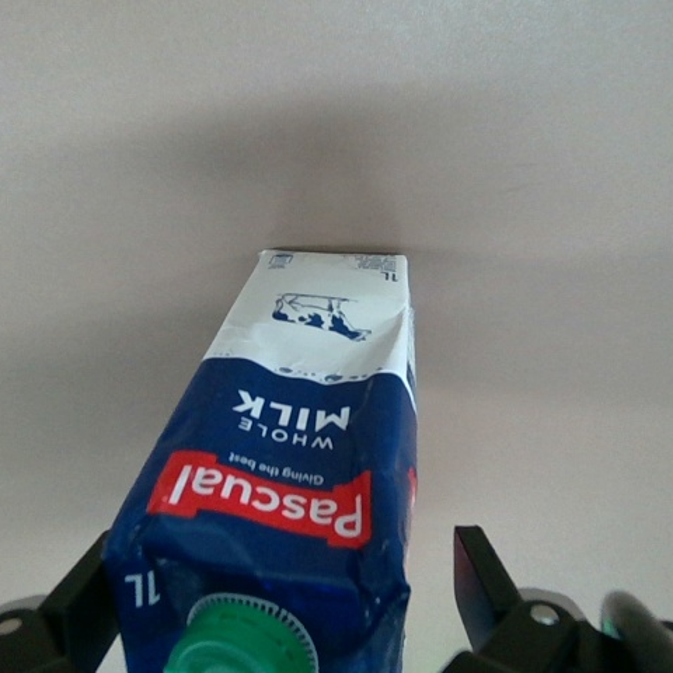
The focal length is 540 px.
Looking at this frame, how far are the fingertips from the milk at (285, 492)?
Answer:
~3.9 cm.
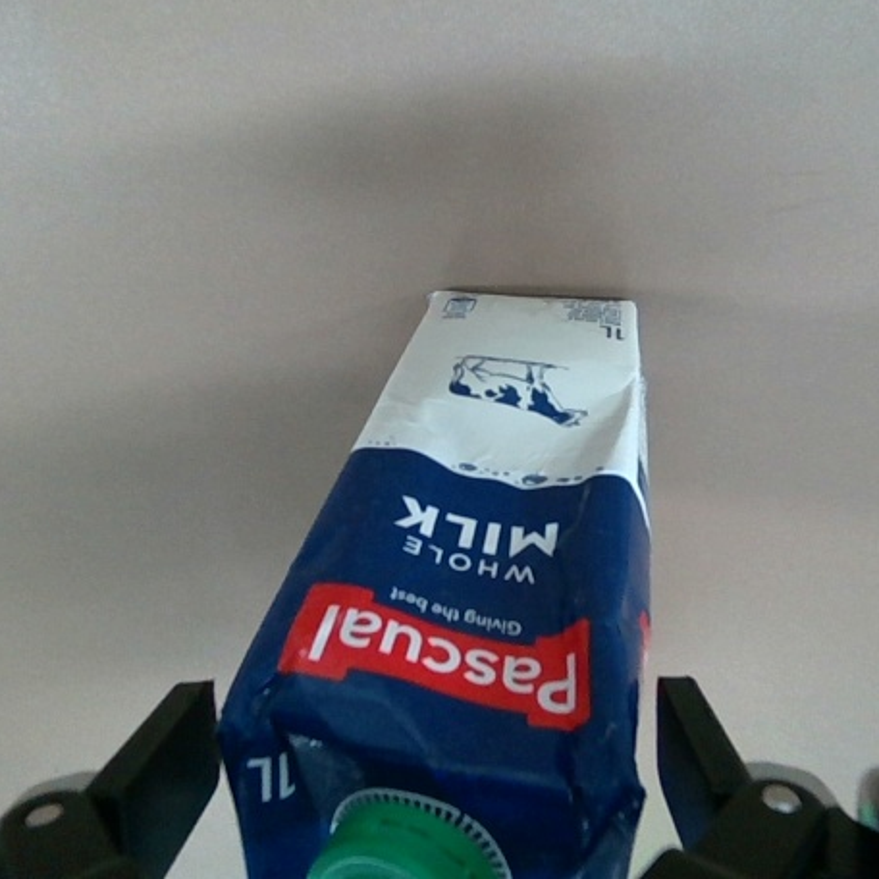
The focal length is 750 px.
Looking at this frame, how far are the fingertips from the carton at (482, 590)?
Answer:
~3.2 cm.
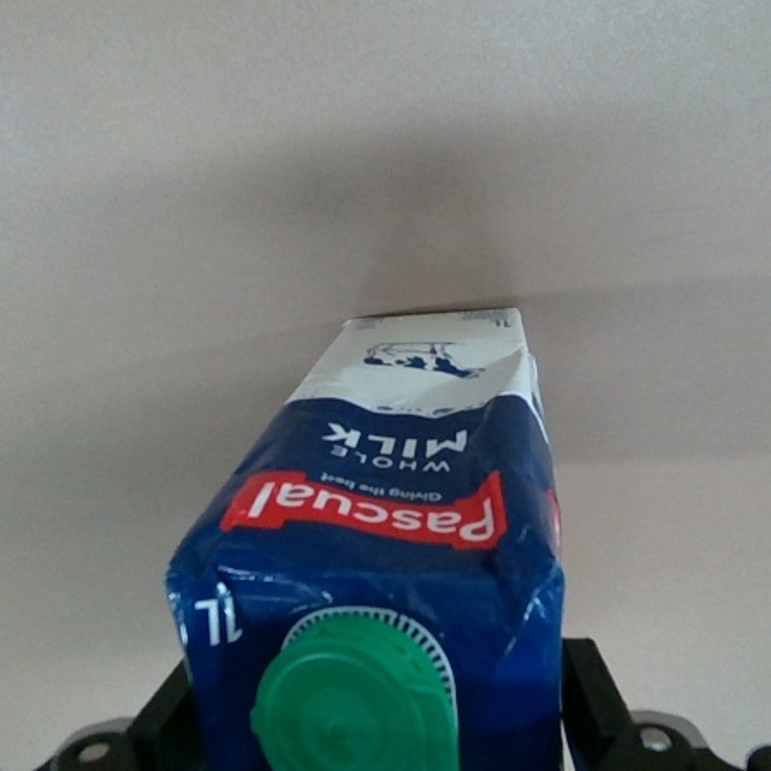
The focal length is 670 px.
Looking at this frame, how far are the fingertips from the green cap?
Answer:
~6.5 cm.
